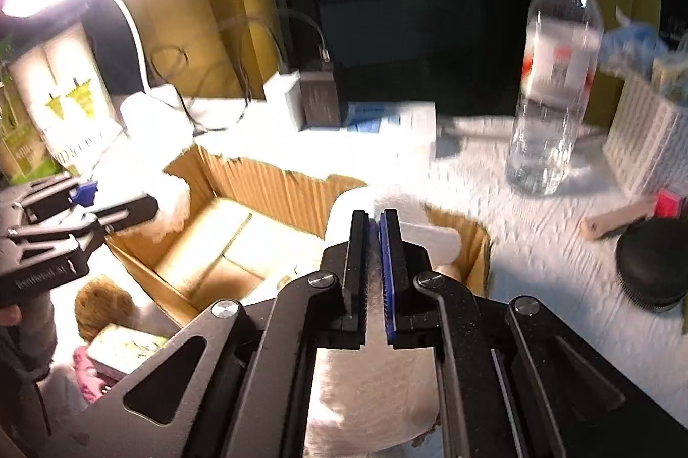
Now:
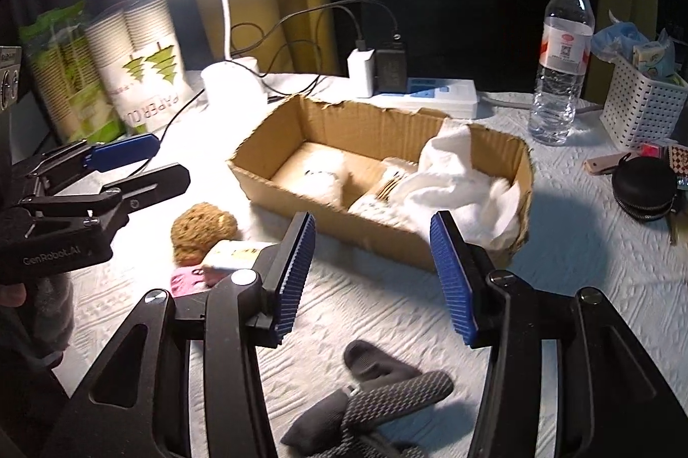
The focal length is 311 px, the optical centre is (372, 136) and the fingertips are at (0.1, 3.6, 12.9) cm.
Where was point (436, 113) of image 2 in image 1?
[349, 181]
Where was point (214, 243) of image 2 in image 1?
[104, 327]
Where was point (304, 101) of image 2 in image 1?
[202, 152]
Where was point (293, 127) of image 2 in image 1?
[196, 180]
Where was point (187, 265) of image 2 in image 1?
[85, 344]
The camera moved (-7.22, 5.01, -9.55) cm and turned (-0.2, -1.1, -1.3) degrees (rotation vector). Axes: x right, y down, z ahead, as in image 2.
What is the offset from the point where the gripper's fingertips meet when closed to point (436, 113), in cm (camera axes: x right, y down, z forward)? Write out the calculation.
Same point in image 1: (349, 181)
Lens distortion: small
Corrected for the turn = (349, 181) rotated by (0.2, 1.1, 1.3) degrees = (354, 179)
Disparity in x = 354 - 436 = -82 px
Pixels from centre = 354 - 372 = -18 px
Depth = (focal length * move right - pixels from centre * move ahead) / disparity = (311 * (-7.22) - (-18) * (-9.55)) / (-82) = (-2245.42 - 171.9) / (-82) = -2417.32 / (-82) = 29.5 cm
Right of the camera = (x - centre x) * depth / focal length = (436 - 372) * 29.5 / 311 = 6.1 cm
Down from the camera = (y - centre y) * depth / focal length = (113 - 136) * 29.5 / 311 = -2.2 cm
Offset = (right, down, depth) - fingertips = (6.1, -2.2, 29.5) - (0.1, 3.6, 12.9) = (6.0, -5.8, 16.6) cm
Is that point where the fingertips would close? no
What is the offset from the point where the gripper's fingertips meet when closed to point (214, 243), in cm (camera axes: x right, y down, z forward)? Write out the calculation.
Same point in image 1: (104, 327)
Lens distortion: too large to triangulate
Estimated depth: about 25.2 cm
Right of the camera: about -14.8 cm
Down from the camera: about 10.1 cm
Offset = (right, down, depth) - fingertips = (-14.8, 10.1, 25.2) - (0.1, 3.6, 12.9) = (-14.9, 6.5, 12.3) cm
Is that point where the fingertips would close? no
